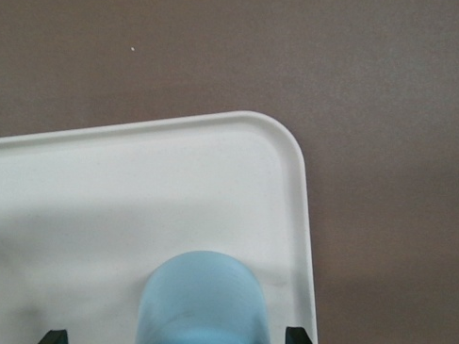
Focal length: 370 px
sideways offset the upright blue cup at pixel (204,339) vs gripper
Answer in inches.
right by 0.4
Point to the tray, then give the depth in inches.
(208,165), 8.3 inches
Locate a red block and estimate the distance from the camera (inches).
Red block not found.
